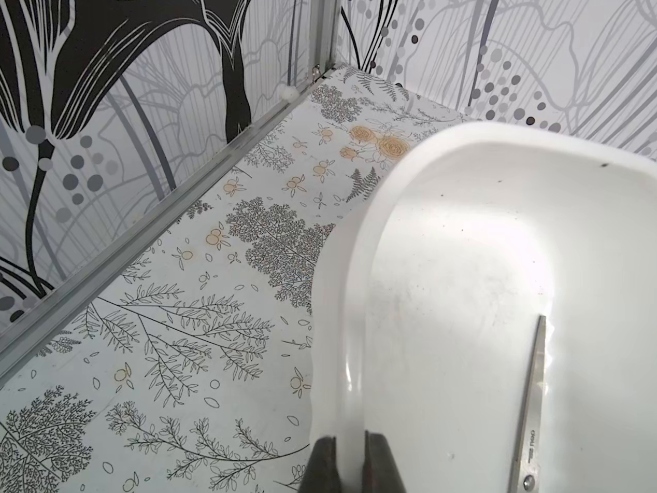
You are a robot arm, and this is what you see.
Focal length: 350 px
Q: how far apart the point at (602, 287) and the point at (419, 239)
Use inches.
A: 3.6 inches
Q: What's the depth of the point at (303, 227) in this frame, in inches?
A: 12.9 inches
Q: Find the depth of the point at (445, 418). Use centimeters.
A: 14.9 centimeters
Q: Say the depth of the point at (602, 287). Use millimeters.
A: 159 millimeters
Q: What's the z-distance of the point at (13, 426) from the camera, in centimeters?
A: 21.8 centimeters
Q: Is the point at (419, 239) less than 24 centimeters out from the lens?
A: yes
